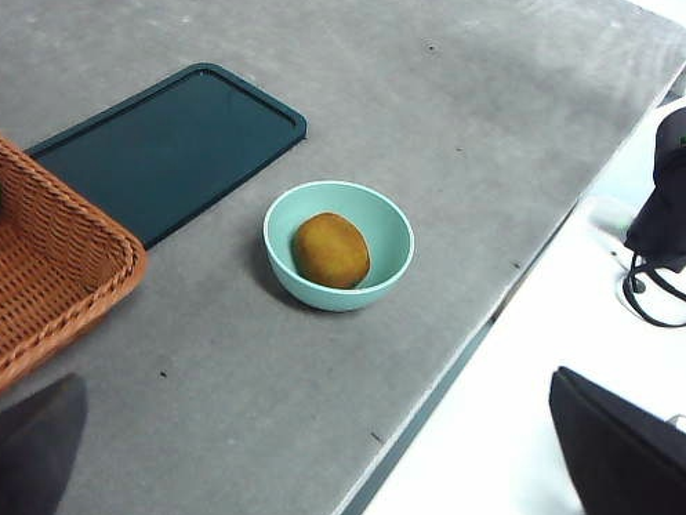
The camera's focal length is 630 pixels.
Seen from the camera, pixel [362, 13] lies at a depth of 832 mm.
Pixel [612, 319] and pixel [250, 501] differ in depth, and the closer of them is pixel [250, 501].
The depth at pixel [112, 72] is 672 mm.
The 3D distance between pixel [362, 13] and pixel [378, 504] comes to 642 mm.
